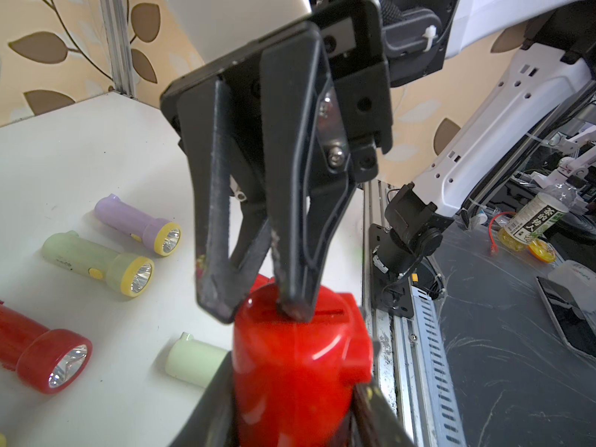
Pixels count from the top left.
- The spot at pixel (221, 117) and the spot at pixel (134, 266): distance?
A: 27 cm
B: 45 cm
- A
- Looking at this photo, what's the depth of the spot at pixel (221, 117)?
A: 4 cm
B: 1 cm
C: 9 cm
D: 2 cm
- C
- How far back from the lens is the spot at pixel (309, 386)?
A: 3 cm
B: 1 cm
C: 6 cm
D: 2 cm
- C
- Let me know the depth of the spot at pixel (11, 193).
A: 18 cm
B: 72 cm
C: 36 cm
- C
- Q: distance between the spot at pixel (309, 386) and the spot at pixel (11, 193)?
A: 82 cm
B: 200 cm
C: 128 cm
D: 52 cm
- D
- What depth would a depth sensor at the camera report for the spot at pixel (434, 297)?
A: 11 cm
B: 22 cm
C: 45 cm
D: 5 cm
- C
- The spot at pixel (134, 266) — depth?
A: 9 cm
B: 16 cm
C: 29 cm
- C
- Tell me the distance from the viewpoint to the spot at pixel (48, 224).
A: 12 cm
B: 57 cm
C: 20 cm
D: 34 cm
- D
